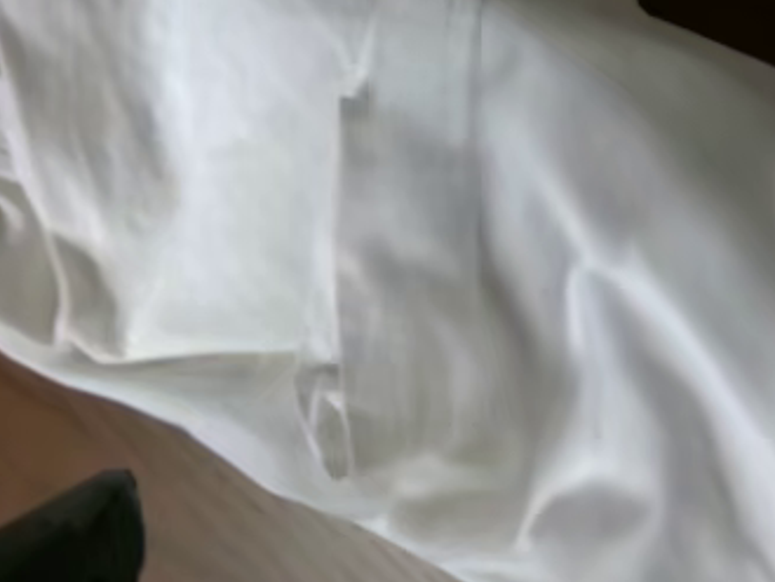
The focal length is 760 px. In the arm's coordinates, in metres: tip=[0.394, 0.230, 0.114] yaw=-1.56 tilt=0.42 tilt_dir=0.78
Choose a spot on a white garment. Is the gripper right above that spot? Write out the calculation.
White garment: pixel (546, 282)
Spot straight below the gripper: (586, 364)
Error right in the picture ≈ -0.010 m
Error up in the picture ≈ 0.018 m
Picture right, in the arm's axes = (cos(yaw), sin(yaw)) = (cos(-1.56), sin(-1.56)) = (0.011, -1.000)
Picture up, in the arm's axes = (-sin(yaw), cos(yaw)) = (1.000, 0.011)
Move = error right × picture right + error up × picture up = -0.010 × (0.011, -1.000) + 0.018 × (1.000, 0.011) = (0.018, 0.010) m
Target = tip + move = (0.394, 0.230) + (0.018, 0.010) = (0.412, 0.240) m
Distance to move = √(0.018² + 0.010²) = 0.021 m
Lined up (within 0.02 m)? 0.021 ≥ 0.02, so no
